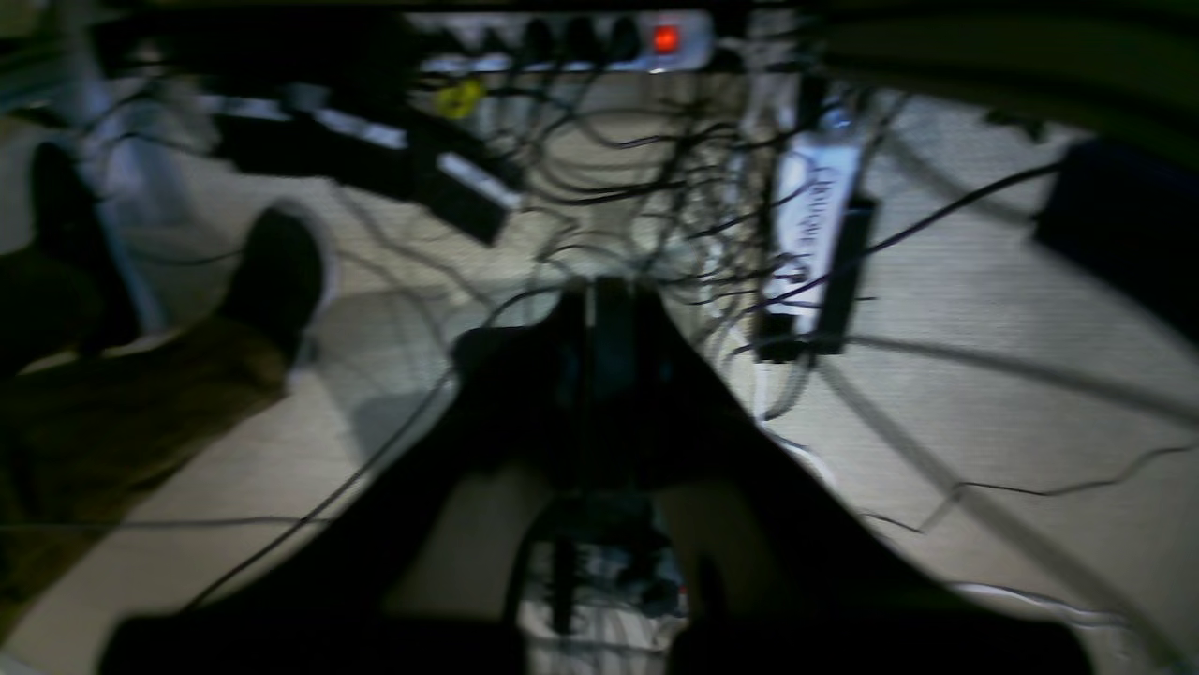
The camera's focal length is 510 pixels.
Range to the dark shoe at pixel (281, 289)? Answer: It's about 0.693m away.
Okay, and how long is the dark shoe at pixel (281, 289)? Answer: around 0.173m
